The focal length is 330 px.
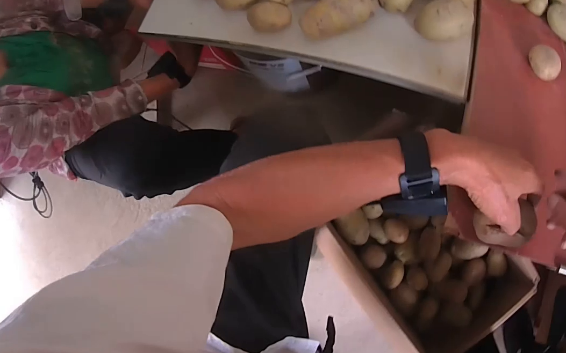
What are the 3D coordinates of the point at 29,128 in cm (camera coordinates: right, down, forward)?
(-39.9, -7.6, 40.4)

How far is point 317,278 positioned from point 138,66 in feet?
2.762

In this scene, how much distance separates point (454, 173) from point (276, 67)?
1.643ft

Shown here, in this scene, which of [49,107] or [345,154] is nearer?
[345,154]

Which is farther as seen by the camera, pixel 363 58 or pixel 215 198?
pixel 363 58

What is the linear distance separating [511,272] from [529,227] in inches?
13.45

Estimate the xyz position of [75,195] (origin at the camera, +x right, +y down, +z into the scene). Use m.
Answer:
(-0.729, 0.069, 0.997)

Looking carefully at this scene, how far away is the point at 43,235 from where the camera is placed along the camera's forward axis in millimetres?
1056

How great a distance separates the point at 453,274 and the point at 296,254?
0.399 metres

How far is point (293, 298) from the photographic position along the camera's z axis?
1.302ft

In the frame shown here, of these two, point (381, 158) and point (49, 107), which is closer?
point (381, 158)

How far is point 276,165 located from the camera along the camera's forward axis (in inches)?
11.44

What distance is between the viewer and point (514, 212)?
0.266 metres

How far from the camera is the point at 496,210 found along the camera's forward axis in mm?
264

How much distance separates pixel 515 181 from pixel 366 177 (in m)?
0.151

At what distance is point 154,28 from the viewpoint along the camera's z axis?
0.546 meters

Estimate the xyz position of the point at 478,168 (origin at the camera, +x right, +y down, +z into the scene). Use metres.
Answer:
(0.170, -0.007, 0.251)

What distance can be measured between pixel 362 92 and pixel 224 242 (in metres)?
0.733

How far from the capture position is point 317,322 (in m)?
0.799

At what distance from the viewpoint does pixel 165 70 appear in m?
0.605

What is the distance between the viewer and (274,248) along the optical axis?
0.374 m
